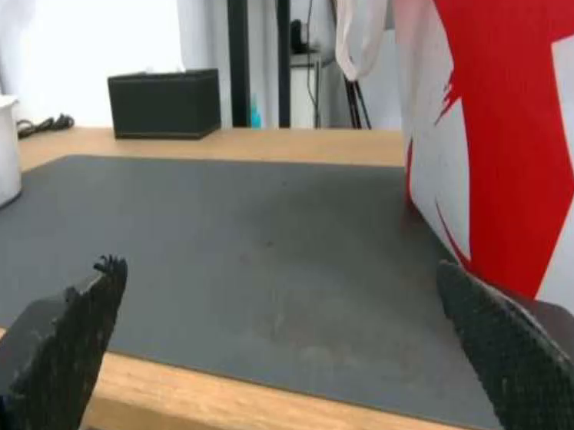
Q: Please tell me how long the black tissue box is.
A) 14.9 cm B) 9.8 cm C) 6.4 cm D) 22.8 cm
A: D)
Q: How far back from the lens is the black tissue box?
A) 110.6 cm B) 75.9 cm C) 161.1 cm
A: B)
